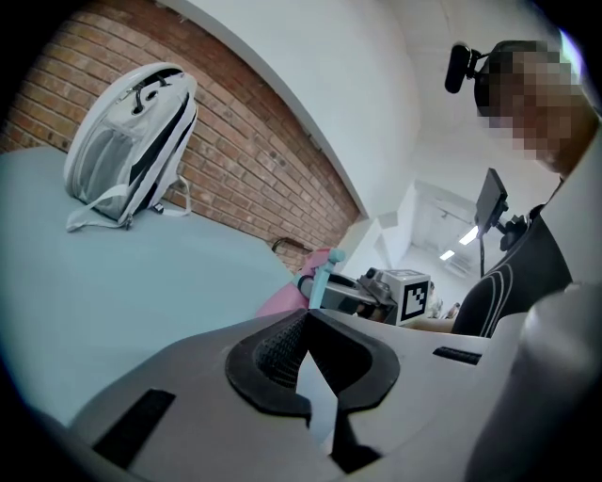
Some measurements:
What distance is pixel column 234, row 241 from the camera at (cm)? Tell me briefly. The camera is 60.0cm from pixel column 234, row 241.
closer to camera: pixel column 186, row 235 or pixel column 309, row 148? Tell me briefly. Going with pixel column 186, row 235.
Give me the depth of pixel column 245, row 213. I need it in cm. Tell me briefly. Depth: 73.6cm.
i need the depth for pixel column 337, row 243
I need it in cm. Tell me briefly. Maybe 152.2cm.
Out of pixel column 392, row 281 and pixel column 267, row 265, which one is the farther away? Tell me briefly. Pixel column 267, row 265 sits farther back.
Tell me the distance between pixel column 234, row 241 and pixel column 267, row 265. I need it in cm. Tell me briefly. approx 18.4cm
